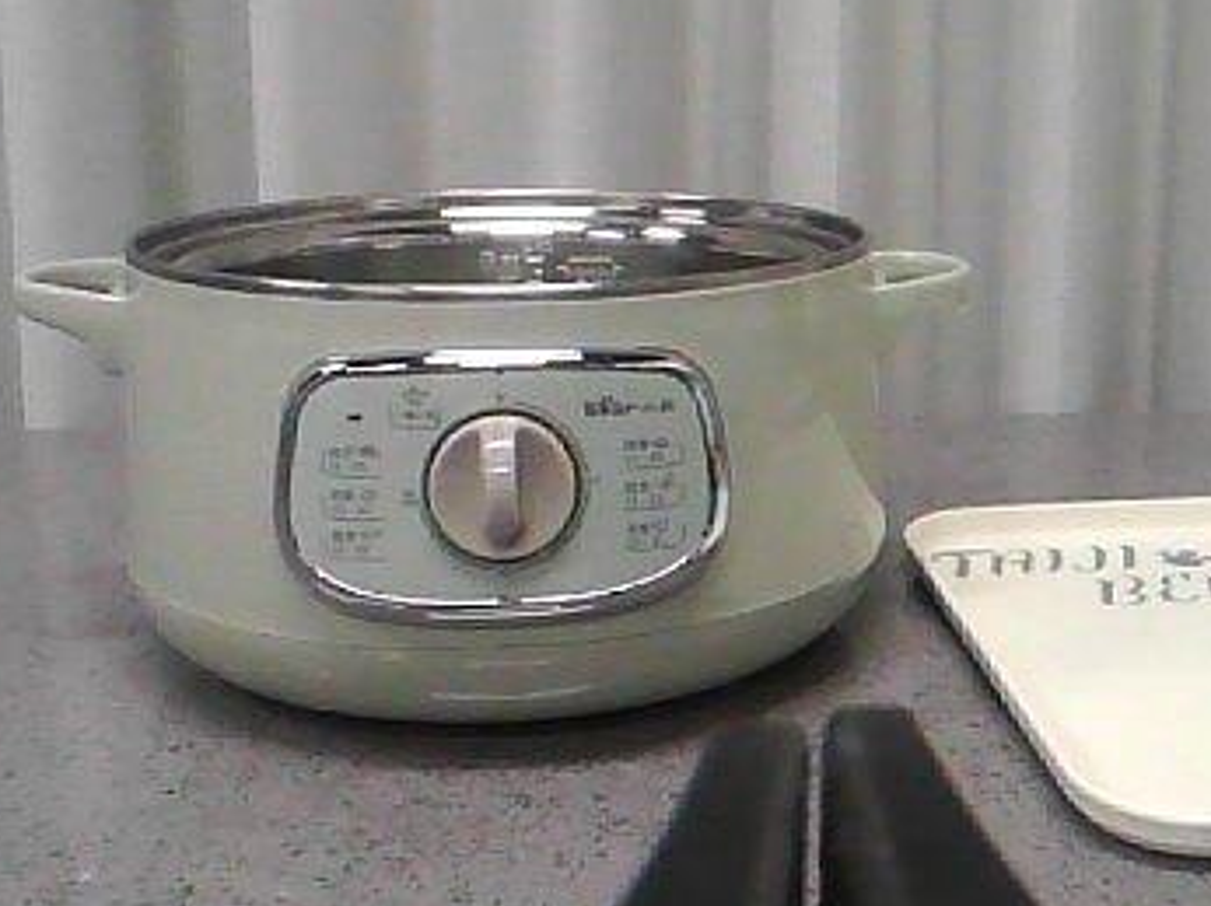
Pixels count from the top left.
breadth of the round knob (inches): 1.5
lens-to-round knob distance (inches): 17.4
